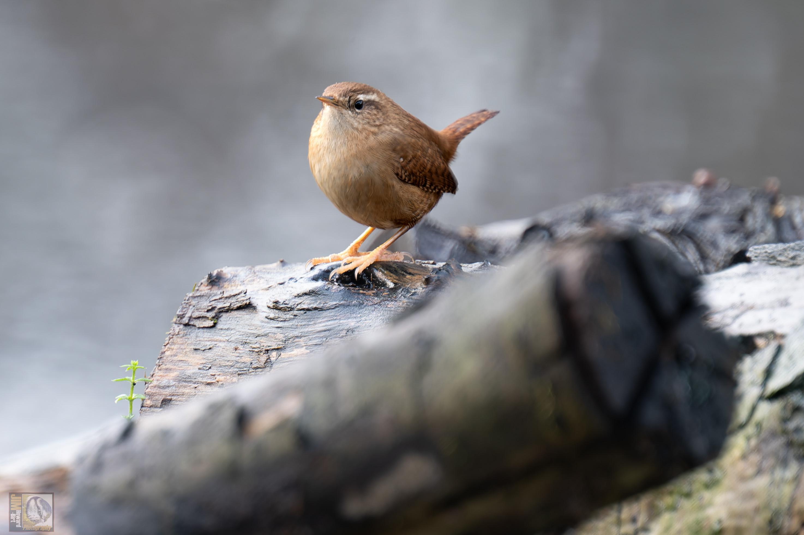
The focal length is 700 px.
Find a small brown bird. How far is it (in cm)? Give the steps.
Location: (381, 164)
Edges: (373, 262), (384, 95)
Apparent size = √((384 - 373)² + (262 - 95)²) = 167 px
Real size ≈ 7.4 cm
Depth = focal length · real size / apparent size = 700 · 7.4 / 167 = 31.0 cm
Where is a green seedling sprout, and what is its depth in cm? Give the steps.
Location: (132, 382)
Edges: (127, 419), (135, 360)
Apparent size = √((135 - 127)² + (419 - 360)²) = 60 px
Real size ≈ 2.5 cm
Depth = focal length · real size / apparent size = 700 · 2.5 / 60 = 29.2 cm
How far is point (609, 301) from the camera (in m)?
0.130
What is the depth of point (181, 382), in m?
0.274
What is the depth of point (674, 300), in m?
0.135
